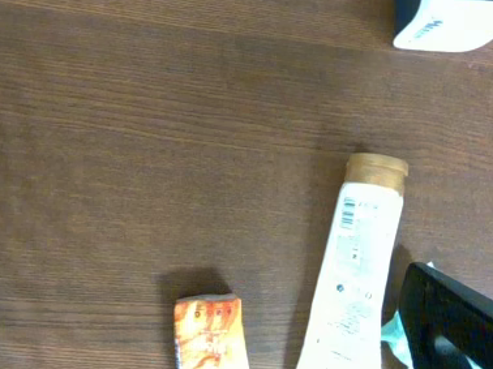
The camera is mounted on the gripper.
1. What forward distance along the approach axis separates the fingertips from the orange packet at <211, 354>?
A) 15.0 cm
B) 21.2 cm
A)
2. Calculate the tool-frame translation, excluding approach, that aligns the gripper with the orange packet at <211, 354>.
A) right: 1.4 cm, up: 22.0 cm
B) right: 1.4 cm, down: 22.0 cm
B)
